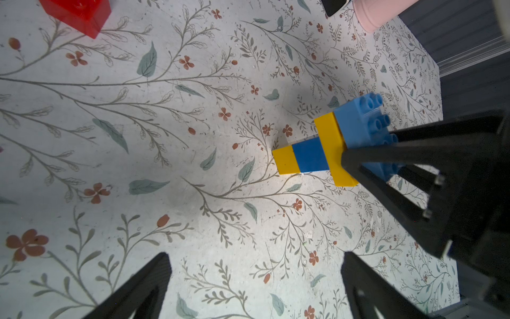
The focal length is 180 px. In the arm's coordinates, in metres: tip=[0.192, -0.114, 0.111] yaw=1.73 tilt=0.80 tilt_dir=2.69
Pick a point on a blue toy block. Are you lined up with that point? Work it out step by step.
Blue toy block: at (362, 121)
Spot straight below the gripper: (204, 227)
Error right in the image ≈ 0.066 m
Error up in the image ≈ 0.077 m
Image right, in the arm's axes = (cos(yaw), sin(yaw)) = (cos(1.73), sin(1.73)) = (-0.159, 0.987)
Image up, in the arm's axes = (-sin(yaw), cos(yaw)) = (-0.987, -0.159)
Move = error right * image right + error up * image up = 0.066 * (-0.159, 0.987) + 0.077 * (-0.987, -0.159) = (-0.086, 0.053) m
Target = tip + move = (0.192, -0.114) + (-0.086, 0.053) = (0.106, -0.061) m
Length of the move = sqrt((-0.086)^2 + 0.053^2) = 0.101 m
Lined up (within 0.02 m)? 0.101 >= 0.02, so no
